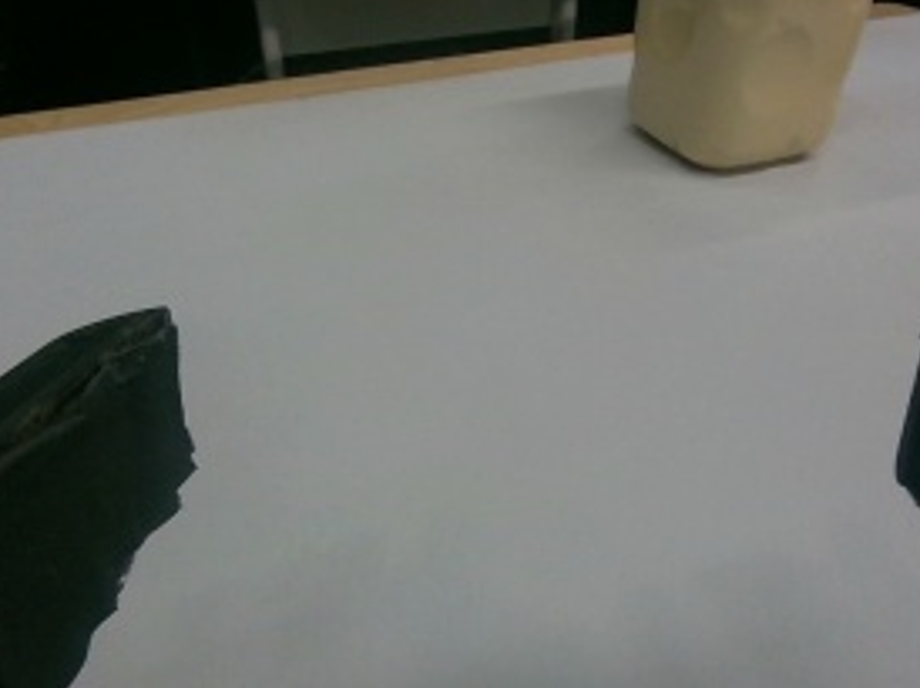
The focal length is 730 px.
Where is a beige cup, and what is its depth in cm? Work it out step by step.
Pixel: (757, 25)
Edges: (635, 25), (859, 45)
Apparent size = √((859 - 635)² + (45 - 25)²) = 225 px
Real size ≈ 10.0 cm
Depth = focal length · real size / apparent size = 730 · 10.0 / 225 = 32.4 cm
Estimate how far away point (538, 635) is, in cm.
16.4
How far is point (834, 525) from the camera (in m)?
0.188
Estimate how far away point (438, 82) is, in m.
0.454
